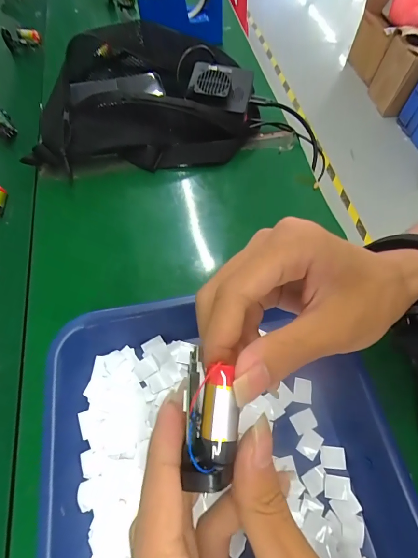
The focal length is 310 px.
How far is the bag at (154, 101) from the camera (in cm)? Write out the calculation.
Endpoints: (38, 129), (258, 110)
Real size ≈ 27.8 cm
Size in pixels = √((258 − 38)² + (129 − 110)²) = 221 px
Distance from the camera = focal length × real size ÷ size in pixels = 310 × 27.8 ÷ 221 = 39.0 cm
